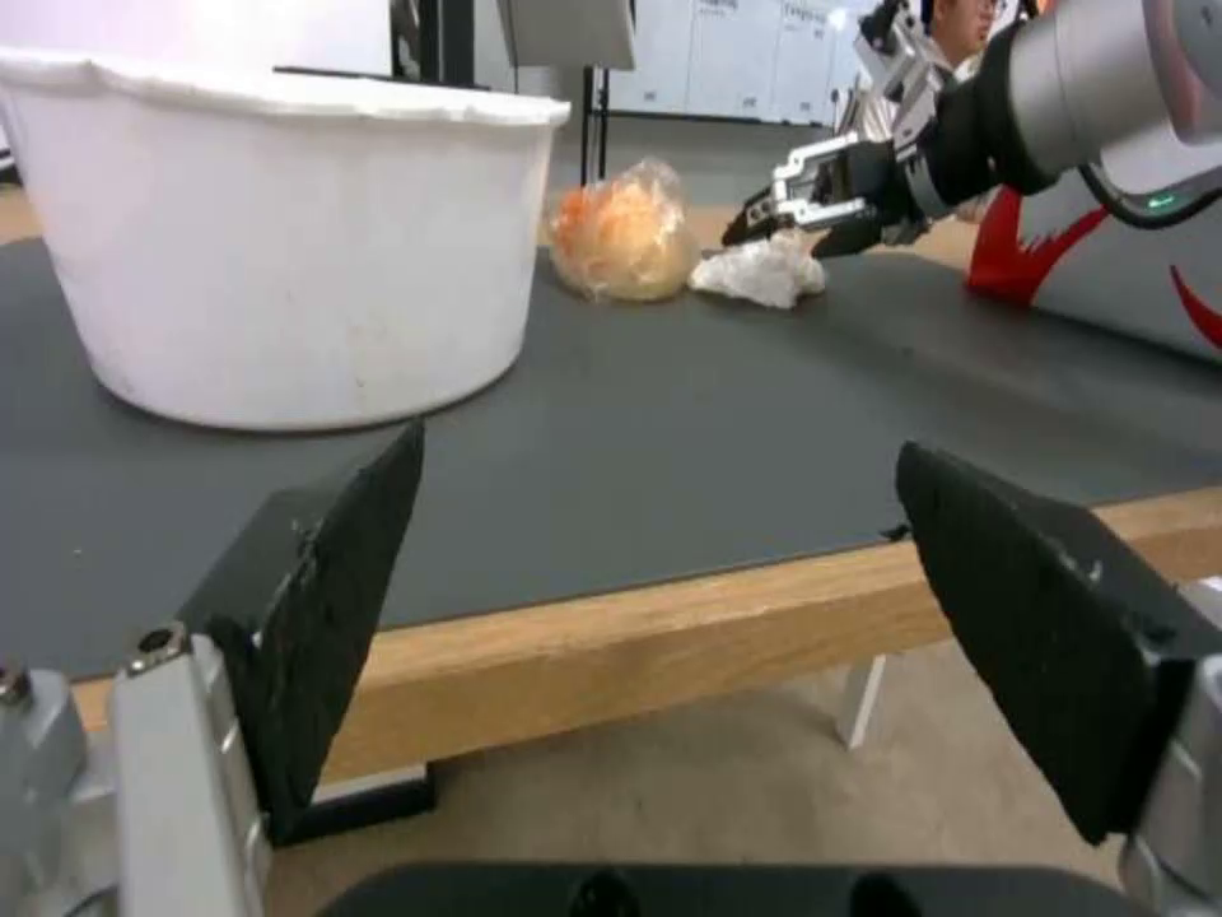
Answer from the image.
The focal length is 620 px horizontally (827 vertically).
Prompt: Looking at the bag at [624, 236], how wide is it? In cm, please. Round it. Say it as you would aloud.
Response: nine centimetres

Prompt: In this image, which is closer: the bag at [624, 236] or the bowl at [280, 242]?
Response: the bowl

